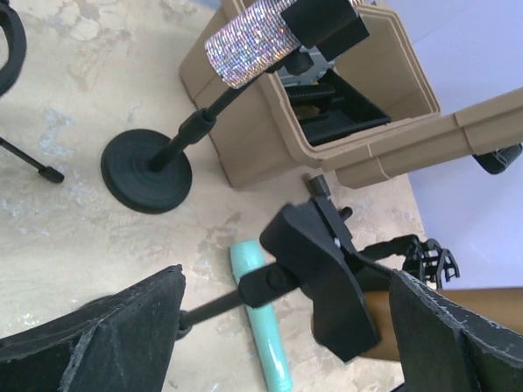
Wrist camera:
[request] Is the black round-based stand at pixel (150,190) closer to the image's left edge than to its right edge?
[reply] Yes.
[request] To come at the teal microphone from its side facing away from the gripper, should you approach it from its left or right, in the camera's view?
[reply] Left.
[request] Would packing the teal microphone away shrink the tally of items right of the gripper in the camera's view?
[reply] No.
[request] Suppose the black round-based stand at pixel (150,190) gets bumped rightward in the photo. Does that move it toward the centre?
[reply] Yes.
